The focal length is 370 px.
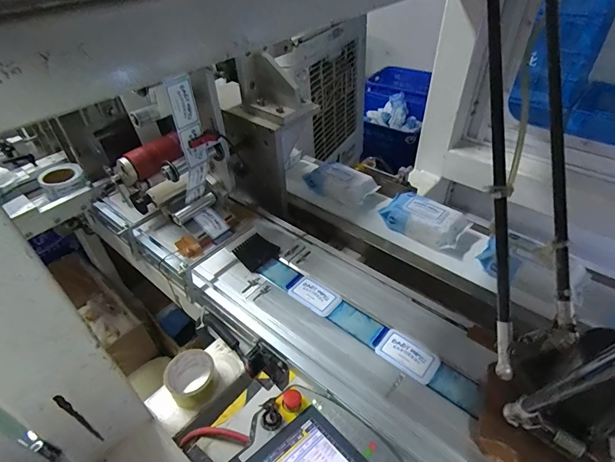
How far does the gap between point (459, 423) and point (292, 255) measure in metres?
0.421

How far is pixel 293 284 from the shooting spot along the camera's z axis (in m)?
0.725

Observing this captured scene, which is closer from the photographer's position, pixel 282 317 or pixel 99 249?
pixel 282 317

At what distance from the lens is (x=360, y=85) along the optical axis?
5.551 ft

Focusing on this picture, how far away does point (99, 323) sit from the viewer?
4.791ft

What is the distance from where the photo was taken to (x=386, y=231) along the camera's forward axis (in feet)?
2.910

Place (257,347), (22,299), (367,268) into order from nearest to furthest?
1. (22,299)
2. (257,347)
3. (367,268)

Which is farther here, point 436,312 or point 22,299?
point 436,312

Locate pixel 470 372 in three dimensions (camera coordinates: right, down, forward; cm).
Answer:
(27.4, 23.8, 62.4)

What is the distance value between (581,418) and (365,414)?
268 millimetres

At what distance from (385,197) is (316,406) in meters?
0.571

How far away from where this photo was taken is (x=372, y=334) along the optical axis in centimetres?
64.3

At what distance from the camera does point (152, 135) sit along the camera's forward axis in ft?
2.392

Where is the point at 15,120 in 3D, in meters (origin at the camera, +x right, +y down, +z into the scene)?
(-0.244, -0.092, 0.310)

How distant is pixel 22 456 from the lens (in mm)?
377

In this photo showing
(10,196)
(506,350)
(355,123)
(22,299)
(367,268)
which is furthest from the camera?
(355,123)

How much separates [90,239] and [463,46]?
1286 millimetres

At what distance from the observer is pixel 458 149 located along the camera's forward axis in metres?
1.070

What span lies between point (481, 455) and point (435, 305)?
9.93 inches

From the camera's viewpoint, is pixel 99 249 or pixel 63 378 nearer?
pixel 63 378

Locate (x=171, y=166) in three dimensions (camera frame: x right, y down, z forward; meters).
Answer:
(-0.248, -0.117, 0.672)

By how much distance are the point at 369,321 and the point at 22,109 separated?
1.855 ft

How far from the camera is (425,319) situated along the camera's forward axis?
68.2 cm
